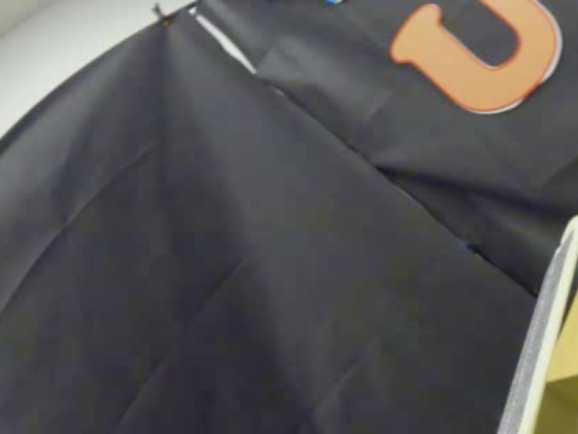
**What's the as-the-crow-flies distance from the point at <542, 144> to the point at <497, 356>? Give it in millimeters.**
roughly 566 millimetres

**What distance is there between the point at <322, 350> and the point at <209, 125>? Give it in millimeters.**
roughly 681 millimetres

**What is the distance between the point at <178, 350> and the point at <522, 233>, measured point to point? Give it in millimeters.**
roughly 843 millimetres

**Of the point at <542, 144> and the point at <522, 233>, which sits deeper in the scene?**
the point at <522, 233>

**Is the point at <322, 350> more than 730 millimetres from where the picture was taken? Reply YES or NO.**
YES

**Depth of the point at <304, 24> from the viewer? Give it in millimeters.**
roughly 1051 millimetres

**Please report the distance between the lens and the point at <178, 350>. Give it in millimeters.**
roughly 981 millimetres

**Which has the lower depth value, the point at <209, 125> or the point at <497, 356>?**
the point at <497, 356>

